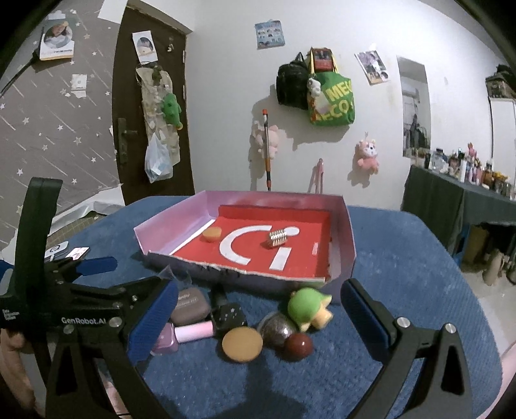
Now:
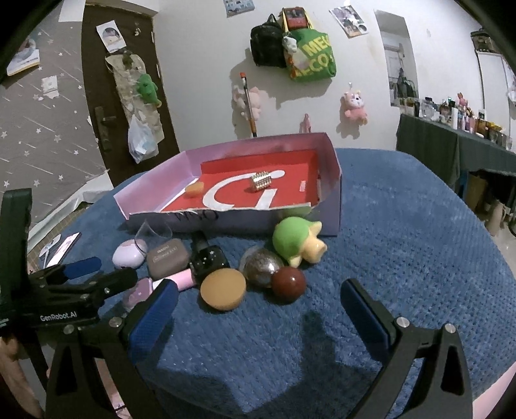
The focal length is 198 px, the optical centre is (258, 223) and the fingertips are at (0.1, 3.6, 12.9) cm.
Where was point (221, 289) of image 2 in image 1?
[239, 344]
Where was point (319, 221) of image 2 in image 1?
[330, 295]
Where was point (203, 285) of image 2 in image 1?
[224, 340]
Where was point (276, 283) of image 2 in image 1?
[289, 345]
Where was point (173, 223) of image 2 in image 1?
[193, 271]
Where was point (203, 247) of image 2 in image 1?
[224, 303]
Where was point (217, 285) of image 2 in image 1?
[236, 340]
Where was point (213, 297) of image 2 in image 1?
[232, 350]
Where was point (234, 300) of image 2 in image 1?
[253, 356]
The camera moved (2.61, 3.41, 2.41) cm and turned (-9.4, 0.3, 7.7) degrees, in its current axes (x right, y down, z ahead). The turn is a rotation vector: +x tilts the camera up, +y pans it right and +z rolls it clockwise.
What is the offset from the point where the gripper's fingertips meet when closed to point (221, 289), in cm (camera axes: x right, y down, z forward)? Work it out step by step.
Same point in image 1: (239, 344)
Lens distortion: too large to triangulate
Estimated depth ≈ 14.8 cm
Right of the camera ≈ -2.9 cm
Down from the camera ≈ 5.1 cm
From the fingertips = (right, down, depth) - fingertips = (-2.9, 5.1, 14.8) - (0.1, 3.6, 12.9) = (-3.0, 1.5, 1.9) cm
Would the fingertips close on that exact spot? no
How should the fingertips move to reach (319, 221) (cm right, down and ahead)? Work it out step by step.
Same point in image 1: (330, 295)
Lens distortion: too large to triangulate
Estimated depth ≈ 17.0 cm
Right of the camera ≈ 5.4 cm
Down from the camera ≈ -0.2 cm
From the fingertips = (right, down, depth) - fingertips = (5.4, -0.2, 17.0) - (0.1, 3.6, 12.9) = (5.3, -3.8, 4.1) cm
Would the fingertips close on that exact spot? no
